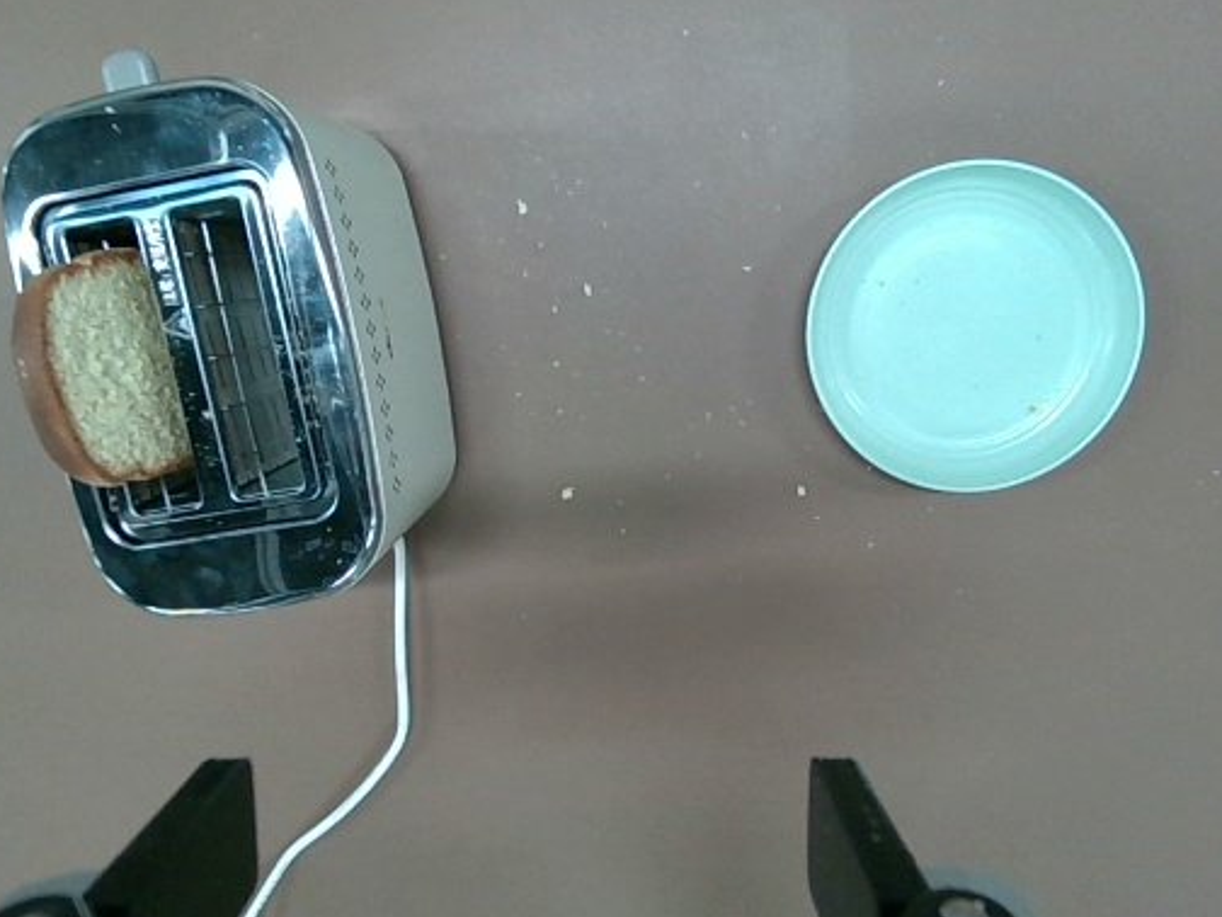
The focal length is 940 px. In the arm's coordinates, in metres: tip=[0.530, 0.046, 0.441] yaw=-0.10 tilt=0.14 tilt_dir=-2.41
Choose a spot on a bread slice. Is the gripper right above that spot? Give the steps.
Bread slice: at (98, 382)
Going straight down, the gripper lands at: (645, 384)
Gap right in the picture: about -0.233 m
Gap up in the picture: about 0.036 m
Picture right, in the arm's axes = (cos(yaw), sin(yaw)) = (cos(-0.10), sin(-0.10)) = (0.995, -0.100)
Picture up, in the arm's axes = (-sin(yaw), cos(yaw)) = (0.100, 0.995)
Move = gap right * picture right + gap up * picture up = -0.233 * (0.995, -0.100) + 0.036 * (0.100, 0.995) = (-0.228, 0.059) m
New position = tip + move = (0.530, 0.046) + (-0.228, 0.059) = (0.302, 0.105) m
Distance to move = sqrt((-0.228)^2 + 0.059^2) = 0.236 m
Lined up (within 0.02 m)? 0.236 >= 0.02, so no
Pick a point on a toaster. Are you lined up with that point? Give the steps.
Toaster: at (265, 217)
Going straight down, the gripper lands at: (645, 384)
Gap right in the picture: about -0.162 m
Gap up in the picture: about 0.105 m
Picture right, in the arm's axes = (cos(yaw), sin(yaw)) = (cos(-0.10), sin(-0.10)) = (0.995, -0.100)
Picture up, in the arm's axes = (-sin(yaw), cos(yaw)) = (0.100, 0.995)
Move = gap right * picture right + gap up * picture up = -0.162 * (0.995, -0.100) + 0.105 * (0.100, 0.995) = (-0.151, 0.121) m
New position = tip + move = (0.530, 0.046) + (-0.151, 0.121) = (0.379, 0.167) m
Distance to move = sqrt((-0.151)^2 + 0.121^2) = 0.193 m
Lined up (within 0.02 m)? 0.193 >= 0.02, so no
